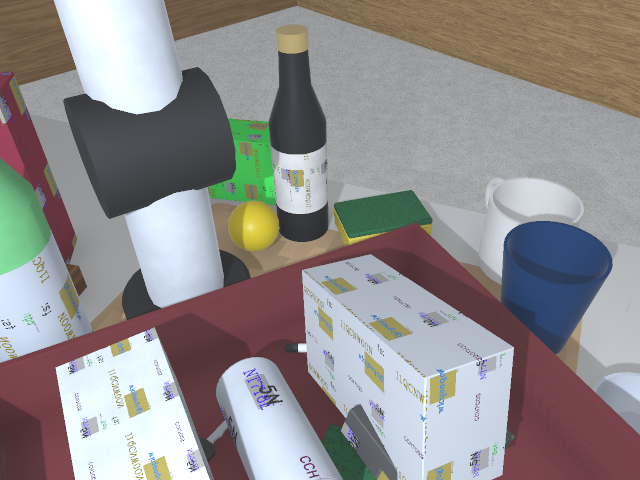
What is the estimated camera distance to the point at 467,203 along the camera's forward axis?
6.783 ft

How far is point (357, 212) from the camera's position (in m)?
0.639

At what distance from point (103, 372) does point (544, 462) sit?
1.079ft

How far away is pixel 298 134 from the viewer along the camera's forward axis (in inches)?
21.99

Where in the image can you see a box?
(409,369)

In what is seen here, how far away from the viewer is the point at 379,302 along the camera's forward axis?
390mm

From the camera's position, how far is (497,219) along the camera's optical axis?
54.9 centimetres

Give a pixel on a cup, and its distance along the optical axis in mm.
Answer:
[554,263], 515 mm

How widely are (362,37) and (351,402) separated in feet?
11.011

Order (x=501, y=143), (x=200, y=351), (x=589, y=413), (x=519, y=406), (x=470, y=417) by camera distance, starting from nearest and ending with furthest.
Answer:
(x=470, y=417), (x=589, y=413), (x=519, y=406), (x=200, y=351), (x=501, y=143)

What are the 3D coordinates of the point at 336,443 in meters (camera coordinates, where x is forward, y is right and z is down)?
(0.408, 0.012, 0.148)

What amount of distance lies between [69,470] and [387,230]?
0.375 metres

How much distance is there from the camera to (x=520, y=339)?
44.0cm

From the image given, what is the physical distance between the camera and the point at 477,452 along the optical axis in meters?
0.344

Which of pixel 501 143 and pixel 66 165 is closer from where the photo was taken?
pixel 66 165

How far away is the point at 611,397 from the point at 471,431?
0.192 metres

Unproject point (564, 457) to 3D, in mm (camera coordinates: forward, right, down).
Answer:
(428, 187, 166)

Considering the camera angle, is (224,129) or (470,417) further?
(224,129)

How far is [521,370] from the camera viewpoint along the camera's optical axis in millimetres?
452
